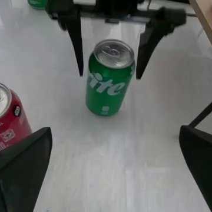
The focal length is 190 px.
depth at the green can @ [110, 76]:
252 mm
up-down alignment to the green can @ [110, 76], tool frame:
4 mm up
